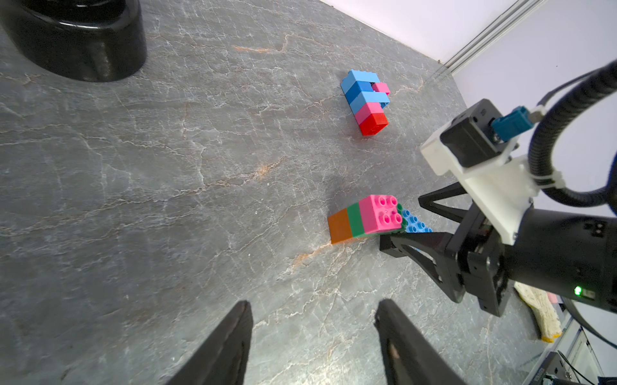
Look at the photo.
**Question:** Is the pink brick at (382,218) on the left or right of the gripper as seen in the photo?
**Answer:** That's right.

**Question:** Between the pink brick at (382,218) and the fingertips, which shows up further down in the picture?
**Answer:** In the picture, the fingertips appear further down.

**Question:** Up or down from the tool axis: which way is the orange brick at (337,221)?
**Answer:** Move the gripper down.

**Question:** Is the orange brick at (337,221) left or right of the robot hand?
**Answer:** My answer: right.

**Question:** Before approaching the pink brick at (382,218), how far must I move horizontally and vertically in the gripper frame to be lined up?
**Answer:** It's 6.6 centimetres right and 2.4 centimetres down in the gripper's frame.

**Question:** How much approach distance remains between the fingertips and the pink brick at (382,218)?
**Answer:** That'd be 10.4 centimetres.

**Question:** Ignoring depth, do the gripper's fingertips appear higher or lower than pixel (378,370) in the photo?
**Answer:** The gripper's fingertips are higher in the photo.

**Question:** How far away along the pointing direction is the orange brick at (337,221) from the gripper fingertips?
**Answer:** It's 14.5 centimetres.

